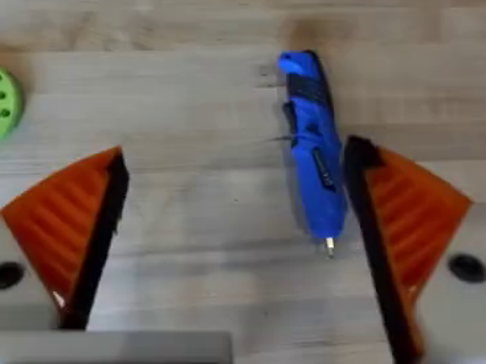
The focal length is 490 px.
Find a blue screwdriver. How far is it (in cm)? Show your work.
Pixel: (310, 111)
Endpoints: (296, 52), (334, 241)
Apparent size = sqrt((334 - 296)**2 + (241 - 52)**2) = 193 px
True size ~ 21.5 cm
Distance = focal length * true size / apparent size = 490 * 21.5 / 193 = 54.6 cm
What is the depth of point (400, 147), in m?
0.580
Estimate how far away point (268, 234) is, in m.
0.545
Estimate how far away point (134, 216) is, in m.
0.532
